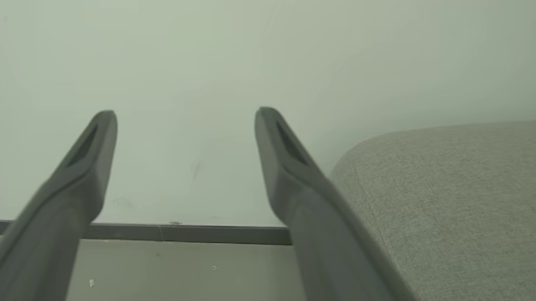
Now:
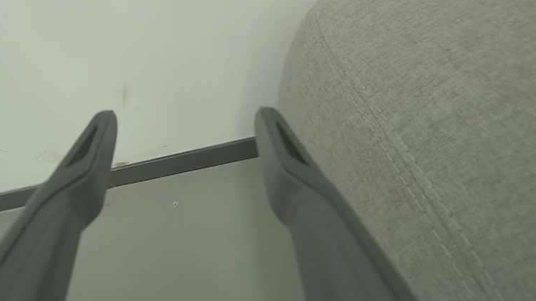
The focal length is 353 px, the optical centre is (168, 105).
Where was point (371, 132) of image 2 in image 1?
[375, 235]
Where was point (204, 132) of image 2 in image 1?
[250, 214]
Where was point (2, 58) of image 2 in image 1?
[120, 124]
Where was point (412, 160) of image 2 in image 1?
[392, 253]
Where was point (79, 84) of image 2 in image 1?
[167, 155]
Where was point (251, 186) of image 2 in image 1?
[281, 269]
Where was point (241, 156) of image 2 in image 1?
[282, 241]
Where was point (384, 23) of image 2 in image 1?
[392, 176]
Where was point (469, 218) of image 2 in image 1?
[412, 283]
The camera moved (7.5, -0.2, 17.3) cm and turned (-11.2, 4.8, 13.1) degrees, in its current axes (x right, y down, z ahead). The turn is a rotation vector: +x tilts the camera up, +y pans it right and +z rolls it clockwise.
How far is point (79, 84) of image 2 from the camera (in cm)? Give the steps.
In image 1: (167, 155)
Lens distortion: small
Without the rotation = (167, 155) rotated by (11.2, -4.8, -13.1) degrees = (141, 89)
Shift in x = 141 − 79 = 62 px
Pixels from centre = 141 − 168 = -27 px
Depth = (focal length × move right − pixels from centre × move ahead) ÷ shift = (353 × 7.5 − (-27) × 17.3) ÷ 62 = (2647.5 − (-467.1)) ÷ 62 = 3114.6 ÷ 62 = 50.2 cm
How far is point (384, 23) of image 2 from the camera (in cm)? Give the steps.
In image 1: (392, 176)
Lens distortion: small
Without the rotation = (392, 176) rotated by (11.2, -4.8, -13.1) degrees = (353, 59)
Shift in y = 59 − 23 = 36 px
Pixels from centre = 59 − 105 = -46 px
Depth = (focal length × move down − pixels from centre × move ahead) ÷ shift = (353 × (-0.2) − (-46) × 17.3) ÷ 36 = (-70.6 − (-795.8)) ÷ 36 = 725.2 ÷ 36 = 20.1 cm
